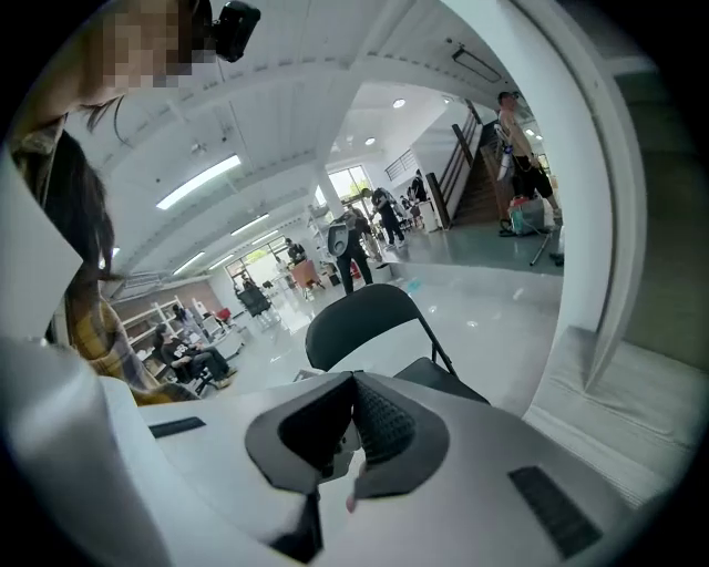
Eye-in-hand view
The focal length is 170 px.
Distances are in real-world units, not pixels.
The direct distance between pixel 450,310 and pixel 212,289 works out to 19.4ft.
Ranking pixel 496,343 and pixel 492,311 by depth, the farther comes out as pixel 492,311.
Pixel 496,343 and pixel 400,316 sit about 3.3ft from each other.
